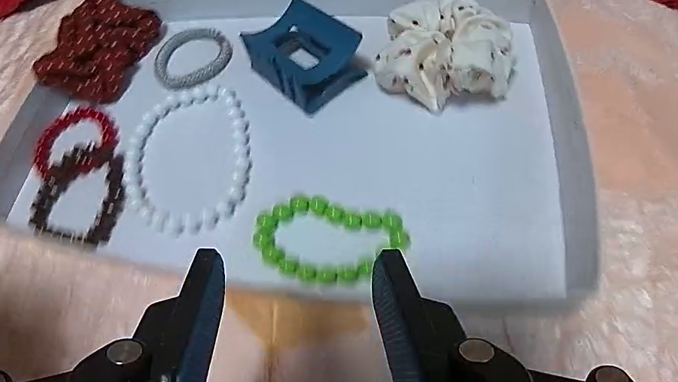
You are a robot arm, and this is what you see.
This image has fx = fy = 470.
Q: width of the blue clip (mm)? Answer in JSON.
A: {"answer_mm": 57}
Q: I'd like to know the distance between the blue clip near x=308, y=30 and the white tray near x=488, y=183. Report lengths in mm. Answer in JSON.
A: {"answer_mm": 136}
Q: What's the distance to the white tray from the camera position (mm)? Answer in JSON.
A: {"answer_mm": 219}
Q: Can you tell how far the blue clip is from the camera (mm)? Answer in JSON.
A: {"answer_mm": 272}
